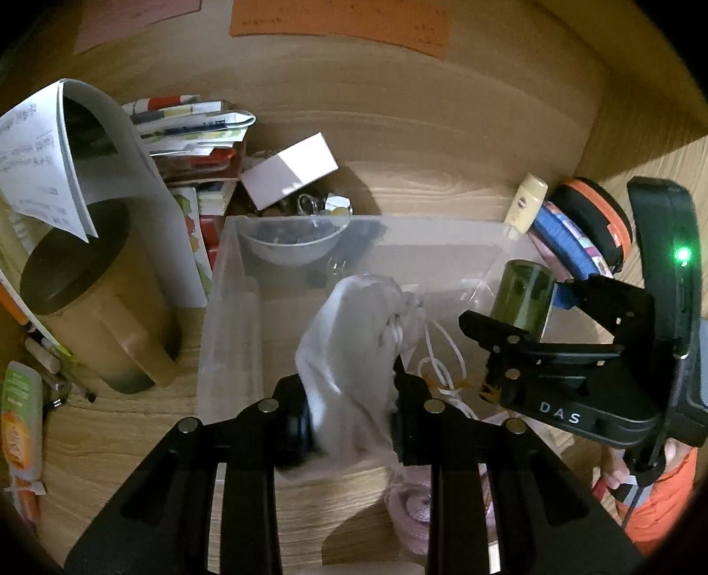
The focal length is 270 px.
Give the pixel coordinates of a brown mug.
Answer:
(93, 310)

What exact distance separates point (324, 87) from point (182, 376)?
10.72 inches

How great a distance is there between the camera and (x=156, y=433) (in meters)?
0.13

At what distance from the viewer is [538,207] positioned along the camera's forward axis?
0.987 feet

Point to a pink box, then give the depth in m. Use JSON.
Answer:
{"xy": [287, 170], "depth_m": 0.188}

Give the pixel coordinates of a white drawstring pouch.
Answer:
[354,327]

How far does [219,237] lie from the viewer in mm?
177

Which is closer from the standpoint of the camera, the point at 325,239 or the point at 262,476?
the point at 262,476

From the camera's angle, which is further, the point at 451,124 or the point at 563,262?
the point at 563,262

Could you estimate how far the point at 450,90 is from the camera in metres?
0.22

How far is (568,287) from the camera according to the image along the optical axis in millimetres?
149

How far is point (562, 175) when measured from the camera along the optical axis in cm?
33.4

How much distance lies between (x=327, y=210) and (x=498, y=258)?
0.583ft

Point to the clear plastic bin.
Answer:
(229, 310)

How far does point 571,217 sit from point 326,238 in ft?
1.21

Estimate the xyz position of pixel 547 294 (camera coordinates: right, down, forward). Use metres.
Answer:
(0.121, 0.004, 0.141)

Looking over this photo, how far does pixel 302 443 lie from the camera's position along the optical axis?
0.07 meters

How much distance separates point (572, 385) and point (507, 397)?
0.104ft

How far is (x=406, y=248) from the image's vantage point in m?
0.23

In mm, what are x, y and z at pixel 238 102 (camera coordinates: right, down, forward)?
(-107, -169, 189)

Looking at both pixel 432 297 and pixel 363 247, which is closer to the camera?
pixel 363 247
